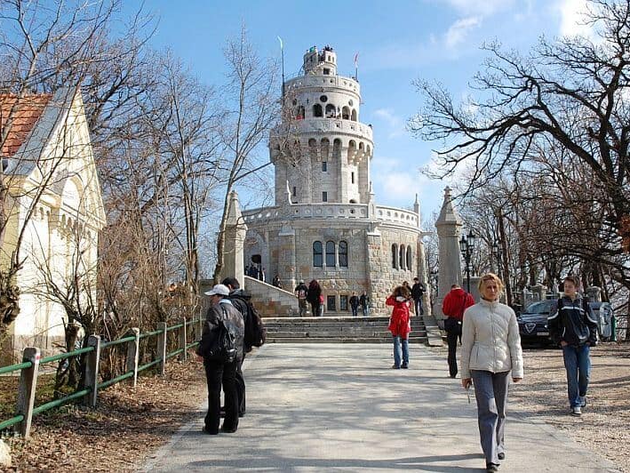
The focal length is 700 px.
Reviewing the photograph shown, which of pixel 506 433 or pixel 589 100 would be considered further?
pixel 589 100

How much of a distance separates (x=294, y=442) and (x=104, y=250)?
5633mm

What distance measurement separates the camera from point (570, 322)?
8984 millimetres

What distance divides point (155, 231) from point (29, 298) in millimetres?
4193

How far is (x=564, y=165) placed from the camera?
2860cm

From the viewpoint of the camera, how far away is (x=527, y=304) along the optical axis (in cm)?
3148

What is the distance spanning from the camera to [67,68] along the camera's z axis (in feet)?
29.7

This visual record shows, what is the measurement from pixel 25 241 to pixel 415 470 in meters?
12.6

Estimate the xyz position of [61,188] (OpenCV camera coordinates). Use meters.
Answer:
(-6.40, -1.22, 17.67)

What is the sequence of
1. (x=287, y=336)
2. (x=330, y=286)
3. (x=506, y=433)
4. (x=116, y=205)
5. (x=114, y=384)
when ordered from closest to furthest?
(x=506, y=433), (x=114, y=384), (x=116, y=205), (x=287, y=336), (x=330, y=286)

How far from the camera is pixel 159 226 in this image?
15253 mm

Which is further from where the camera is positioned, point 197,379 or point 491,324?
point 197,379

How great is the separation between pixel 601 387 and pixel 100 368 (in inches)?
320

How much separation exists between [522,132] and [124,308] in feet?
41.0

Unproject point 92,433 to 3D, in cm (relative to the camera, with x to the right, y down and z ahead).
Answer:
(-246, 218, 773)

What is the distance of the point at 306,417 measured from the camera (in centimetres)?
867

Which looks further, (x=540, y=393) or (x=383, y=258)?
(x=383, y=258)

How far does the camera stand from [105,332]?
10908 mm

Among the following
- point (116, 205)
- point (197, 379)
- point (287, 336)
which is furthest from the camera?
point (287, 336)

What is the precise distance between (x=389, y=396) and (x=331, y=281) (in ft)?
115

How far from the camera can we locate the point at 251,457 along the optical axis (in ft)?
21.4

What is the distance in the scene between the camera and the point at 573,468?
20.1 feet

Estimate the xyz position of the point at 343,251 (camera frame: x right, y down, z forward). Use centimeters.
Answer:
(188, 97, 4598)
